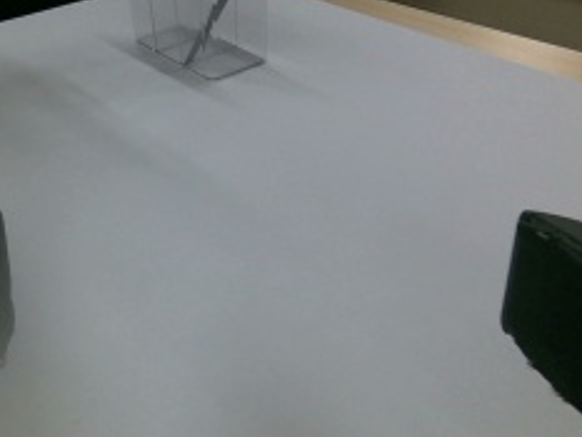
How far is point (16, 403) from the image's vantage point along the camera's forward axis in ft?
0.657

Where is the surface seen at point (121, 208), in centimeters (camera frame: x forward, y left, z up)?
(29.5, 9.5, 0.6)

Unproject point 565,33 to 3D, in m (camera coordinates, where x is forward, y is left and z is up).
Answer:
(1.467, -0.685, 0.471)

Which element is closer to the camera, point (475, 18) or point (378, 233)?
point (378, 233)

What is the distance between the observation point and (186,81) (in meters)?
0.420

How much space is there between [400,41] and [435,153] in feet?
0.578

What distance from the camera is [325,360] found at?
221 mm

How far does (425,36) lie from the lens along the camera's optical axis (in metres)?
0.481

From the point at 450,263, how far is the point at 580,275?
19.2 cm

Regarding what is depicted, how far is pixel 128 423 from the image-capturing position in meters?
0.197

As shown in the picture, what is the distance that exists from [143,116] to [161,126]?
21mm

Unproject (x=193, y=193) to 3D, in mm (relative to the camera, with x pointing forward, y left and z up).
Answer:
(306, 56, 14)

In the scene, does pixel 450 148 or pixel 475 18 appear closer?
pixel 450 148

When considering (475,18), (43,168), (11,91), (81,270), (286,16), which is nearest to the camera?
(81,270)

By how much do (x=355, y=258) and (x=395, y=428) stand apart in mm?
87

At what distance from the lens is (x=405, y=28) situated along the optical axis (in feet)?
1.623

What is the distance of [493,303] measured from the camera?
24.6 cm

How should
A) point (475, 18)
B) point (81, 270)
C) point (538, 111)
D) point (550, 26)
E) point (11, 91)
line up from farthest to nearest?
point (475, 18)
point (550, 26)
point (11, 91)
point (538, 111)
point (81, 270)

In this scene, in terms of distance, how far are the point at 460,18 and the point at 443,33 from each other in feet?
4.001

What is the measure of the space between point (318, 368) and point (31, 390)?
114mm

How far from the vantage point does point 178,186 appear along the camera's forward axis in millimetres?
312

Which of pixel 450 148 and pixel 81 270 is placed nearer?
pixel 81 270

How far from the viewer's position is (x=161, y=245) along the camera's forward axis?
27.2cm
